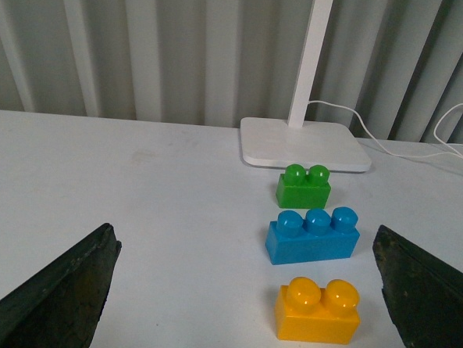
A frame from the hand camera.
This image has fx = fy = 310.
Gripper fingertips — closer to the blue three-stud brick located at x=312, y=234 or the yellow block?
the yellow block
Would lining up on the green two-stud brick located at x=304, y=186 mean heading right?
yep
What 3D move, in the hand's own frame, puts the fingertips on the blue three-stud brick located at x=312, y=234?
right: 96 millimetres, down: 151 millimetres and forward: 176 millimetres
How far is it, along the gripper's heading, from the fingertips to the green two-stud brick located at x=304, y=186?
266 millimetres
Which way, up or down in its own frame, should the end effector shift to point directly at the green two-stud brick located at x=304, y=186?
down
